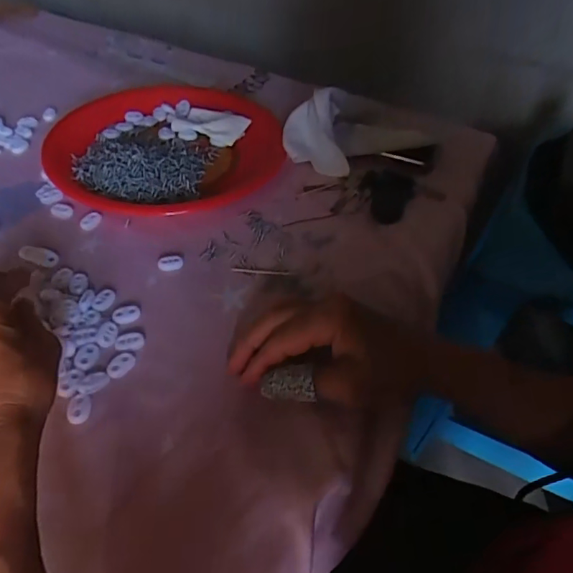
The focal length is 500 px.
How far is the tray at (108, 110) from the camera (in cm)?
57.1
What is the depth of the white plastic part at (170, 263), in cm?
45.2
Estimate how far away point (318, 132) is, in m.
0.531
